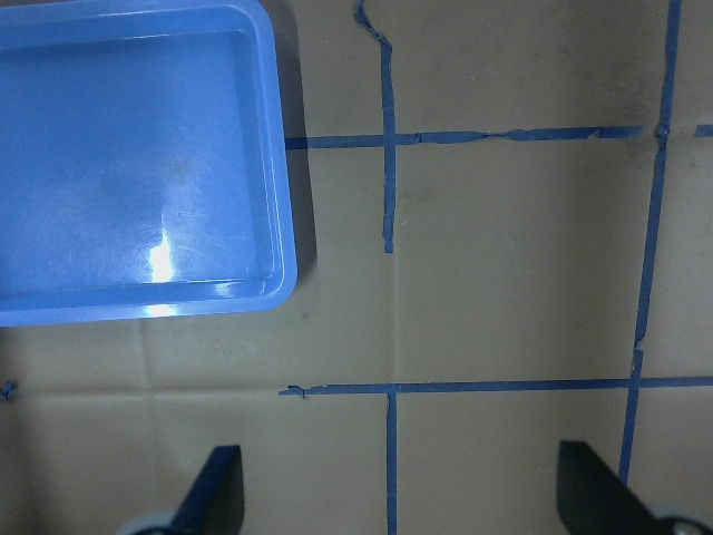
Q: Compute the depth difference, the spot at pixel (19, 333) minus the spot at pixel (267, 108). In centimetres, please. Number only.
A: 8.6
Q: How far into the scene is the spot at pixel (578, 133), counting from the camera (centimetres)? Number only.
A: 44.9
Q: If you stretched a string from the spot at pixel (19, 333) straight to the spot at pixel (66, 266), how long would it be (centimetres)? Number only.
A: 8.9
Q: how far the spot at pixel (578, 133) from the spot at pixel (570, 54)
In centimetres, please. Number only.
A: 6.6
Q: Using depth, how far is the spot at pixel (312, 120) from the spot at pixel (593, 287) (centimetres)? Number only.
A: 30.0
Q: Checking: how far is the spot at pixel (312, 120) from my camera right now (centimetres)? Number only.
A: 45.0
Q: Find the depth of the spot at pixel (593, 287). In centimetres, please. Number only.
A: 48.3
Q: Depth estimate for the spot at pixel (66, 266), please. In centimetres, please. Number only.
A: 48.7
